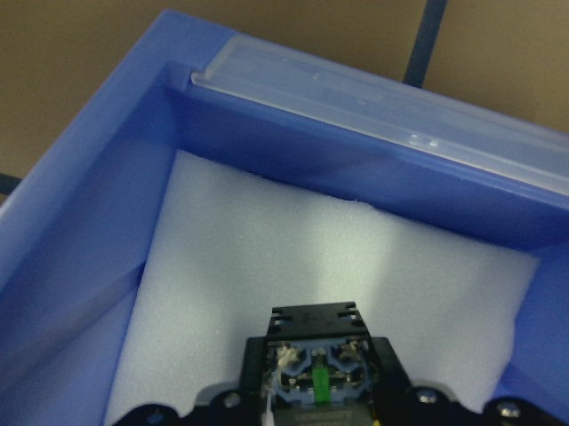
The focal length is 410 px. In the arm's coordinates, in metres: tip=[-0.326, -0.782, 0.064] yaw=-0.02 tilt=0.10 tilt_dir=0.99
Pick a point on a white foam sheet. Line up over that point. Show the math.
White foam sheet: at (245, 244)
Spot straight below the gripper: (316, 361)
Offset right in the picture ≈ -0.028 m
Offset up in the picture ≈ 0.043 m
Picture right, in the arm's axes = (cos(yaw), sin(yaw)) = (cos(-0.02), sin(-0.02)) = (1.000, -0.020)
Picture up, in the arm's axes = (-sin(yaw), cos(yaw)) = (0.020, 1.000)
Move = offset right · picture right + offset up · picture up = -0.028 · (1.000, -0.020) + 0.043 · (0.020, 1.000) = (-0.027, 0.044) m
Target = tip + move = (-0.326, -0.782) + (-0.027, 0.044) = (-0.353, -0.738) m
Distance to move = √((-0.027)² + 0.044²) = 0.052 m
Lined up already (within 0.02 m)? 0.052 ≥ 0.02, so no
